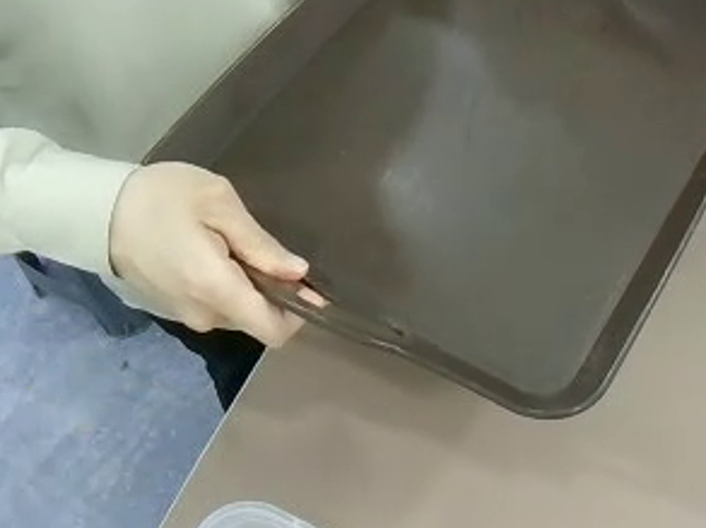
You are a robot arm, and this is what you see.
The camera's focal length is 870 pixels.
What depth would a depth sensor at the camera report for point column 321, row 413?
Answer: I'd estimate 62.5 centimetres.
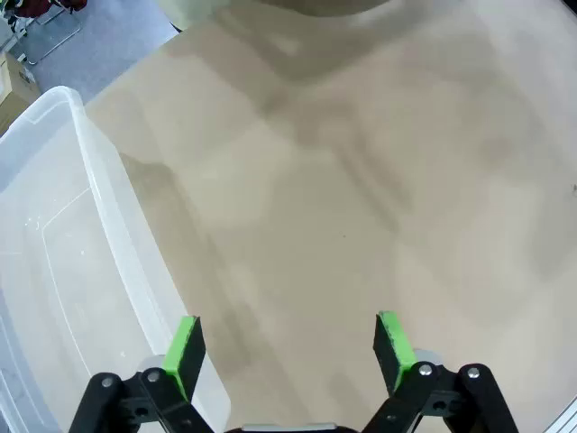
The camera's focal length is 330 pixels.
What depth would a depth sensor at the camera report for point column 318, row 195?
Answer: I'd estimate 27.0 centimetres.
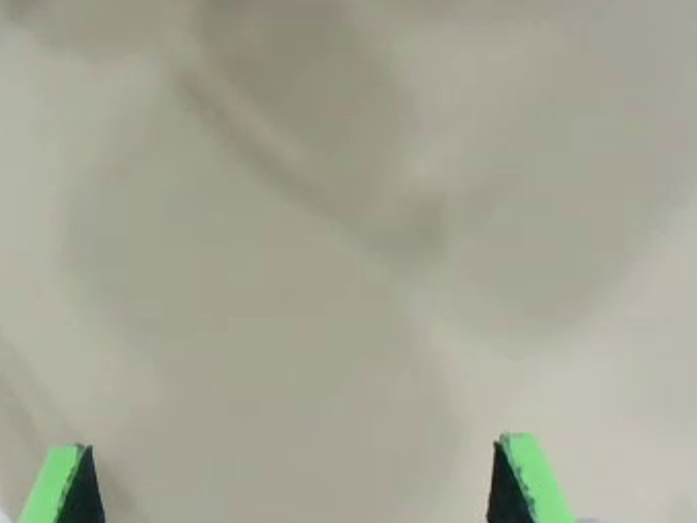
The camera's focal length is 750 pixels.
What depth would a depth sensor at the camera report for point column 399, row 204?
Answer: I'd estimate 31.2 centimetres.
